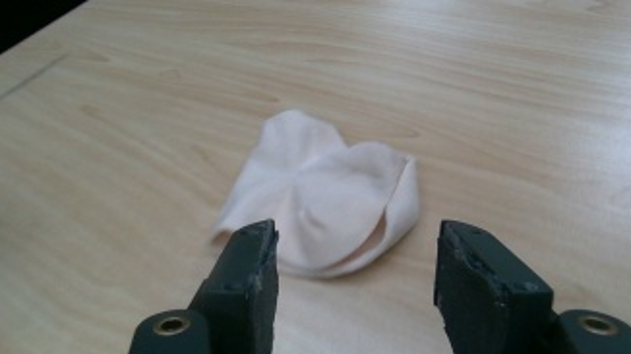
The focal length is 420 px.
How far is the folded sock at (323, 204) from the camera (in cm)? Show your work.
Physical size ≈ 7.1 cm
Opposite edges: (289, 273), (353, 145)
Apparent size = √((353 − 289)² + (273 − 145)²) = 143 px
Depth = focal length × physical size ÷ apparent size = 420 × 7.1 ÷ 143 = 20.9 cm
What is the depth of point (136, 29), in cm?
37.6
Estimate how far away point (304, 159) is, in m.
0.215
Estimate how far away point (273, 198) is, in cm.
20.4
